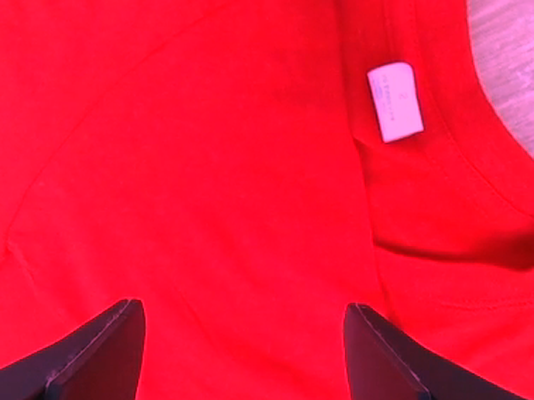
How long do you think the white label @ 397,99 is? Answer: 2.5 cm.
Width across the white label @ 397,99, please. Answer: 1.4 cm.
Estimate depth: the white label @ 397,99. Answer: 19.4 cm.
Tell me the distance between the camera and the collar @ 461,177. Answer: 20.2 cm.
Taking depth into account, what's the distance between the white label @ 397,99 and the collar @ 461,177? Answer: 3.7 cm.
